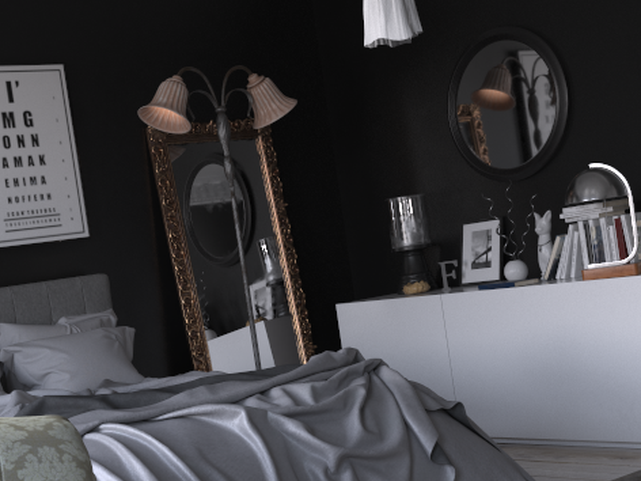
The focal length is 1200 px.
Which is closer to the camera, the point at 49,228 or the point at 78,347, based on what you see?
the point at 78,347

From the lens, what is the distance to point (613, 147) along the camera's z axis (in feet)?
22.7

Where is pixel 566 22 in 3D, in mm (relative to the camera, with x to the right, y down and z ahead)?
(1388, -1231, 7081)

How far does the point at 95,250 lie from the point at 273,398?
8.84 ft

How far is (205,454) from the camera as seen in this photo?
14.5 ft

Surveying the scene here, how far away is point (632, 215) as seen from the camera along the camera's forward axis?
6290 millimetres

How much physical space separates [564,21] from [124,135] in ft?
8.88

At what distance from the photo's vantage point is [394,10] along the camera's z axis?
12.7 feet

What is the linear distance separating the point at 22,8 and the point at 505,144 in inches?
119

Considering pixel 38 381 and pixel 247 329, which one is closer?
pixel 38 381

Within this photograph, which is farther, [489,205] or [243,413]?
[489,205]

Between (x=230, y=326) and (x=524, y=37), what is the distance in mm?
2521

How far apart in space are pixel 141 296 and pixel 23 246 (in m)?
0.89

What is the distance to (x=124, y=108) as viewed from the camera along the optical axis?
7.55m

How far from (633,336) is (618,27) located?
5.81 feet

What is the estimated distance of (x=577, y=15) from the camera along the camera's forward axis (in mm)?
7022

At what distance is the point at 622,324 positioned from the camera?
6.20 meters

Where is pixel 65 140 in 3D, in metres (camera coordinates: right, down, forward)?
(-1.53, -0.60, 7.19)

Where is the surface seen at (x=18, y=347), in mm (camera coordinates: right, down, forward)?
(-1617, 569, 6319)

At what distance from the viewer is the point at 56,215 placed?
7096mm

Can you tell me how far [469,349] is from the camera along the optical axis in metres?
6.99

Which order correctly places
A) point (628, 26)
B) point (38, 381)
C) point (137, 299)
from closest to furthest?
point (38, 381) < point (628, 26) < point (137, 299)

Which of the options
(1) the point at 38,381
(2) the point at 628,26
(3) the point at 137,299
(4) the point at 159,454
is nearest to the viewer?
(4) the point at 159,454
